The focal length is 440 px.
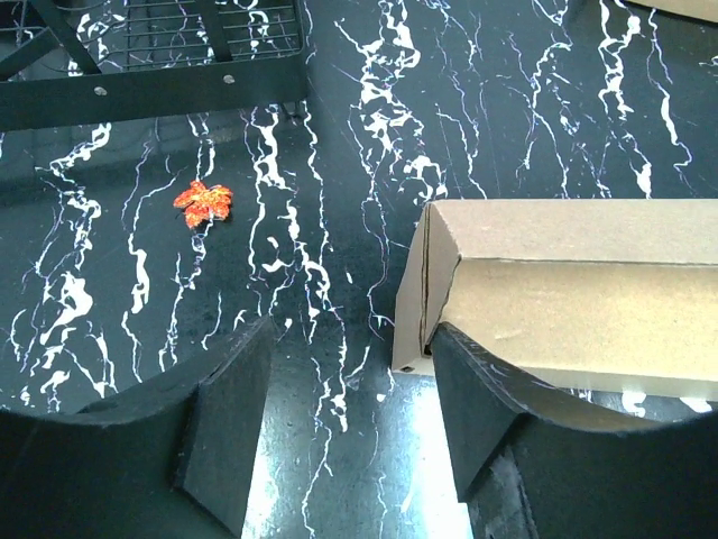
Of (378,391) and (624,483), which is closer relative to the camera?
(624,483)

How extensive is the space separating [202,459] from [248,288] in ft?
0.900

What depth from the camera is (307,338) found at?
0.337 m

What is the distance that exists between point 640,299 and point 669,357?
0.030 metres

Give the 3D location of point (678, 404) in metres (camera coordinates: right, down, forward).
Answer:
(0.236, 0.097, 0.321)

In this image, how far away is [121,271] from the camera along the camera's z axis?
352 mm

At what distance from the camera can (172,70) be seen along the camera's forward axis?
0.314 m

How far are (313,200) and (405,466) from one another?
21.9cm

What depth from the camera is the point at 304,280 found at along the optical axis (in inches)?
13.74

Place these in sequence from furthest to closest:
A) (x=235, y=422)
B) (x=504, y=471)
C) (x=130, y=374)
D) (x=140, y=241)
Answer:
(x=140, y=241)
(x=130, y=374)
(x=235, y=422)
(x=504, y=471)

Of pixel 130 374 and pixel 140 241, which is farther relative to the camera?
pixel 140 241

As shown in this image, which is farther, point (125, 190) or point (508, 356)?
point (125, 190)

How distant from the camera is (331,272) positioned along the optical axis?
350 millimetres

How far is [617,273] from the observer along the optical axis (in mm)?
135

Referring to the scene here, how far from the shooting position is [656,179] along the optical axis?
369mm

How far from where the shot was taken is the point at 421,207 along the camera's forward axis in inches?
14.34

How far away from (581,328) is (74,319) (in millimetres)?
359

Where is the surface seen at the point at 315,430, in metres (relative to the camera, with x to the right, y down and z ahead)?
(-0.033, 0.115, 0.319)

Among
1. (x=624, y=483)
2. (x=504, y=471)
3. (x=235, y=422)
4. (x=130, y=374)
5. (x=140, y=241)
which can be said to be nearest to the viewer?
(x=624, y=483)

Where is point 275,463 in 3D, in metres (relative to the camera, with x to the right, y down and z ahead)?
(-0.061, 0.136, 0.314)

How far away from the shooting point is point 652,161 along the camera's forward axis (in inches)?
14.70

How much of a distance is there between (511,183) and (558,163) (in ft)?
0.153

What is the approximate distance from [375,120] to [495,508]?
0.351 m
